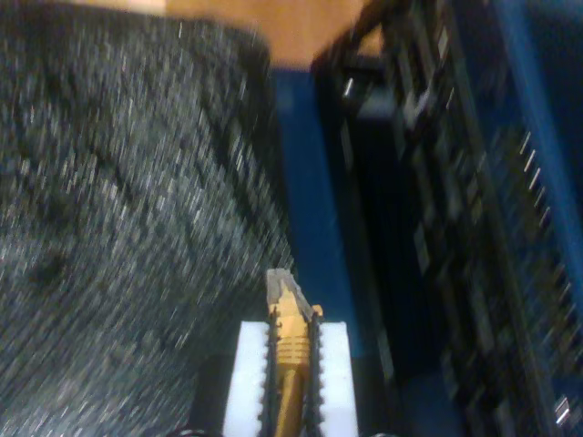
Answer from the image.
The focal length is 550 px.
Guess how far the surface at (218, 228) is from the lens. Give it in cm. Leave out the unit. 49.0
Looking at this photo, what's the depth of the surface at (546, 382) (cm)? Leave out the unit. 40.3
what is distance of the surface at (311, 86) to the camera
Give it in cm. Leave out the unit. 59.7
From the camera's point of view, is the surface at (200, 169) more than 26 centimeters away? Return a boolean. true
